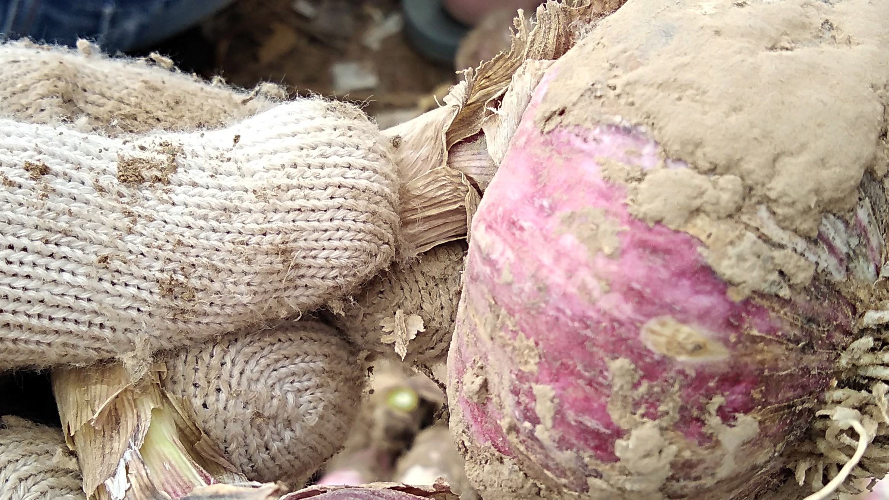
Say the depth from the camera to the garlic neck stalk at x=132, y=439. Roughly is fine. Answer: 6in, roughly.
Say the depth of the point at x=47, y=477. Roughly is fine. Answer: 6in, roughly.
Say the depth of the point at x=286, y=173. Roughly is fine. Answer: 6in, roughly.
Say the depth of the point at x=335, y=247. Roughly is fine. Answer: 6in, roughly.
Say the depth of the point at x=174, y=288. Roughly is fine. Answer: 6in, roughly.
